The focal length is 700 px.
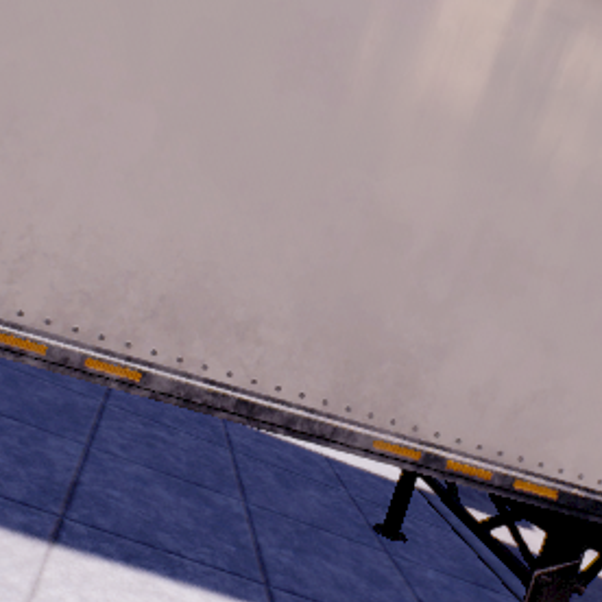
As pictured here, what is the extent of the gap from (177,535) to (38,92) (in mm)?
2724

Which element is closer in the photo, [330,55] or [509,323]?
[330,55]

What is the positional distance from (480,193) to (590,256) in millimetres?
682

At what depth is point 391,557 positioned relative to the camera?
5.64 meters

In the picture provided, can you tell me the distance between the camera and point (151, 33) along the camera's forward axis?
304cm

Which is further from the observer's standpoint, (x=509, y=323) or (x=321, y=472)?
(x=321, y=472)

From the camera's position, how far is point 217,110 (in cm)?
313

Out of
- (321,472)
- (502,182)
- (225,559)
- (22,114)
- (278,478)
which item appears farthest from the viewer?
(321,472)

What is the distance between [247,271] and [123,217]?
24.0 inches

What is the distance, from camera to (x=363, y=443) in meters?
3.41

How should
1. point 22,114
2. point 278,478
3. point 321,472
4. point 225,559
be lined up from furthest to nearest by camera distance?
point 321,472, point 278,478, point 225,559, point 22,114

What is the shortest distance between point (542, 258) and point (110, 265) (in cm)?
210

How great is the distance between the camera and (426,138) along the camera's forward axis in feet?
10.9

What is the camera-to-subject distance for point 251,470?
632 centimetres

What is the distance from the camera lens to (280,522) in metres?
5.33

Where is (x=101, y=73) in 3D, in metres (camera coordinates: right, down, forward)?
(-0.87, -1.01, 3.02)

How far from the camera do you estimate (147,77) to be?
306 centimetres

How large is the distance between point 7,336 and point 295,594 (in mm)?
2350

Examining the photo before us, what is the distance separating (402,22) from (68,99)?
1.57 meters

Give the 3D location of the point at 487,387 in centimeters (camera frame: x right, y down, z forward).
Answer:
(94, 42, 353)

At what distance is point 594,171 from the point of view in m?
3.50

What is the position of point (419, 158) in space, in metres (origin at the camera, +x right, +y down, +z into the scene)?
(0.57, -0.70, 3.33)

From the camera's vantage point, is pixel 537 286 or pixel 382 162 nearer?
pixel 382 162
